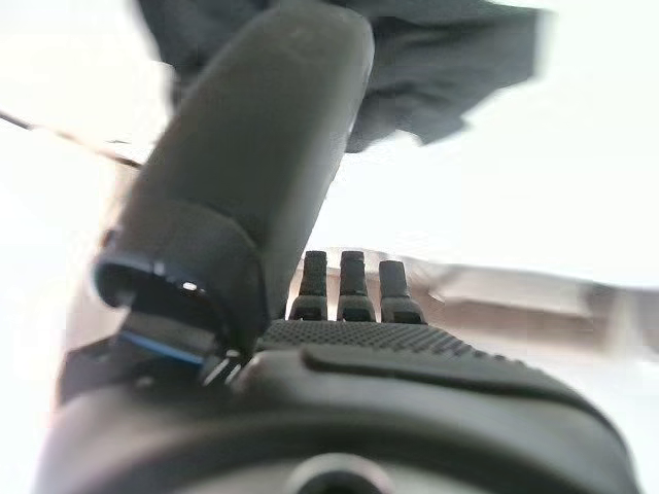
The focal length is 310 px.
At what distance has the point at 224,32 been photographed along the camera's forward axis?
338 millimetres

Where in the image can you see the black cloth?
(444, 72)

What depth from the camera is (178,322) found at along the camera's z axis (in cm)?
5.4
